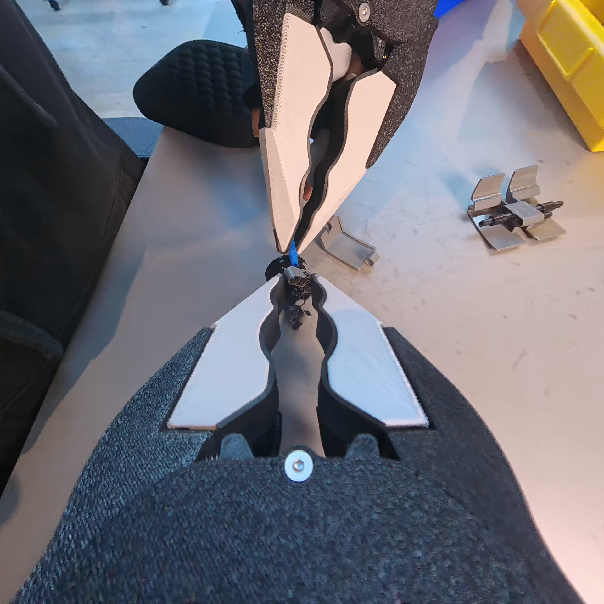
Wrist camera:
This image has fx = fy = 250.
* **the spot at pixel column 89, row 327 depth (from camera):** 19cm
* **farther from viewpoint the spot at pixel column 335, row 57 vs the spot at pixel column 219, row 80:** The spot at pixel column 219, row 80
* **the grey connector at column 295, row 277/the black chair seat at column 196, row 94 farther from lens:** The black chair seat
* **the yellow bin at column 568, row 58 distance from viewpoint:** 22cm
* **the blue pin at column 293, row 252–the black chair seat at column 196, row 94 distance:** 23cm
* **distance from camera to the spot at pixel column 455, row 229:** 20cm
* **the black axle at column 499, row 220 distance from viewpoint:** 19cm
